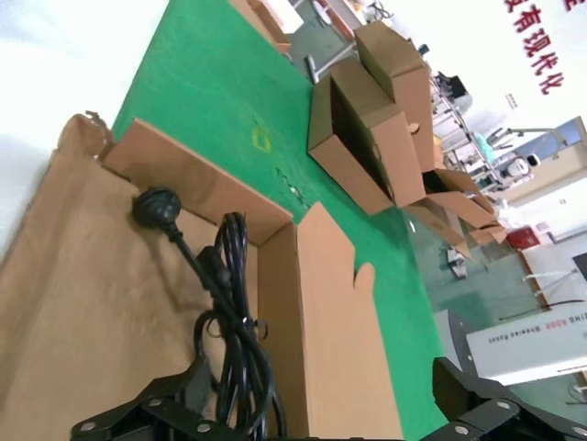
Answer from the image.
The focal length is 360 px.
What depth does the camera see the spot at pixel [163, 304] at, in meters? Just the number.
0.273
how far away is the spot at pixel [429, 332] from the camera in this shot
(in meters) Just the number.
0.618
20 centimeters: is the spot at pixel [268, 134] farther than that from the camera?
yes
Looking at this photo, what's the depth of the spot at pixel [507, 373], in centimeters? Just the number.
199.6
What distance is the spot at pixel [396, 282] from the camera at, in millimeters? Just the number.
614
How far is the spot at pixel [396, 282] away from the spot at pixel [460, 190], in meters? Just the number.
0.196
